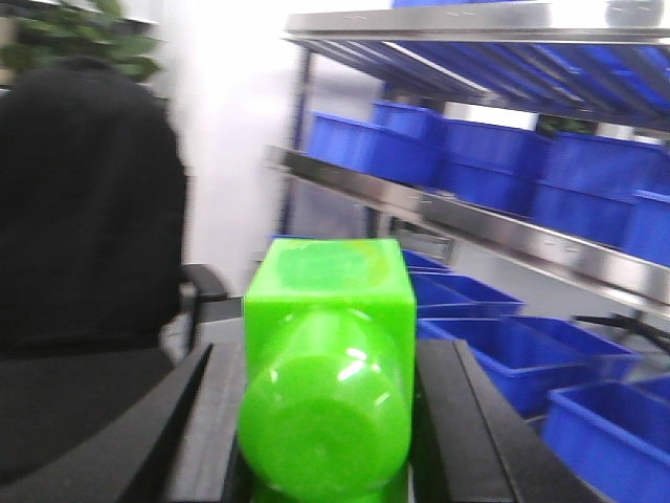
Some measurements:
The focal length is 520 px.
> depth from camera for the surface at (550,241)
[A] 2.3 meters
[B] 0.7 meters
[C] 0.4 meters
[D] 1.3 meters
[D] 1.3 meters
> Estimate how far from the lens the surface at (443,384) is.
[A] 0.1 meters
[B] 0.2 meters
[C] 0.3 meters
[A] 0.1 meters
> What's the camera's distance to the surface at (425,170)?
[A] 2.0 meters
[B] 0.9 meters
[A] 2.0 meters
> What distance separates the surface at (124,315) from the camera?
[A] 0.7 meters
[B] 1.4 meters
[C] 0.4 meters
[B] 1.4 meters
